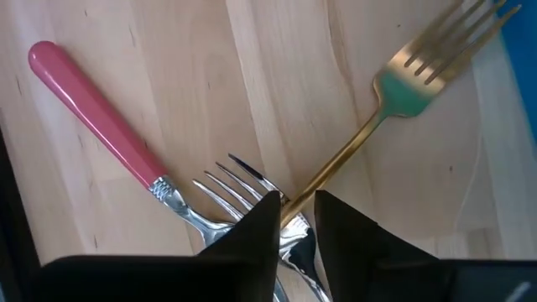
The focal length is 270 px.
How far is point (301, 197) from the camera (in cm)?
12.5
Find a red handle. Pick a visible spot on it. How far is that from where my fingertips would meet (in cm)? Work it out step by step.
Where the fingertips would meet: at (296, 201), depth ≈ 11.0 cm
Red handle: at (54, 68), depth ≈ 13.6 cm
Forward = object depth - fingertip depth = 13.6 - 11.0 = 2.6 cm
Right of the fingertips ≈ -11.9 cm
Down from the fingertips ≈ -6.2 cm
Total distance = sqrt(forward^2 + right^2 + down^2) = sqrt(2.6^2 + (-11.9)^2 + (-6.2)^2) = 13.7 cm
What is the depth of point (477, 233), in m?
0.115
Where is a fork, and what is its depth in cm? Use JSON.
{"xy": [297, 235], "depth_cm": 12.4}
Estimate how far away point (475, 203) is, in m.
0.114
